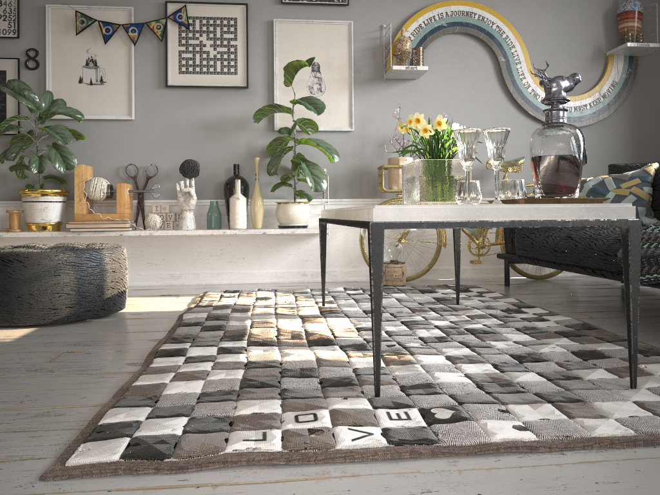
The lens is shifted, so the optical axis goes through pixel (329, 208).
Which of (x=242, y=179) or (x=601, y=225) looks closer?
(x=601, y=225)

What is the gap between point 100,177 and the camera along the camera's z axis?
157 inches

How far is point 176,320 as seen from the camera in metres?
2.64

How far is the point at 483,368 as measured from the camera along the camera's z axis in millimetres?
1730

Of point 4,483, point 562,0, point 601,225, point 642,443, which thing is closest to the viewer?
point 4,483

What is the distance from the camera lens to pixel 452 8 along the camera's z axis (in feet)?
13.9

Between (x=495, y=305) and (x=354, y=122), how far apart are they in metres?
1.87

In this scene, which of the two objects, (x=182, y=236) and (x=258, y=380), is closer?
(x=258, y=380)

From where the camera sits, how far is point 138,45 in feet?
13.2

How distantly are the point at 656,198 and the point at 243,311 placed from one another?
225cm

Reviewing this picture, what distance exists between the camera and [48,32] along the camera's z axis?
3935 millimetres

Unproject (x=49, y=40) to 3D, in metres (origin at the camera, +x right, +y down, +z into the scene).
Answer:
(-1.94, -1.16, 3.94)

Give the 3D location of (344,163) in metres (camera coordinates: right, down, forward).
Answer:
(0.11, -0.33, 4.17)

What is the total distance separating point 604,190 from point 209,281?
260cm

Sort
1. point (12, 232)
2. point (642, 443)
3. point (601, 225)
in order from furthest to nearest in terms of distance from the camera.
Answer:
point (12, 232)
point (601, 225)
point (642, 443)

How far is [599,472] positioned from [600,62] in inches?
159

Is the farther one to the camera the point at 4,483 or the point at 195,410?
the point at 195,410

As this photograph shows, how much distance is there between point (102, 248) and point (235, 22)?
2095mm

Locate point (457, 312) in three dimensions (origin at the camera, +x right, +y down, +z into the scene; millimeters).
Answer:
(603, 492, 2689)

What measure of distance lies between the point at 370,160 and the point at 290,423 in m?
3.08

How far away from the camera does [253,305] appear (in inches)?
116

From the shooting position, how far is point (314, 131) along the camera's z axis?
4.08m

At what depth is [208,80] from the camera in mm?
4049
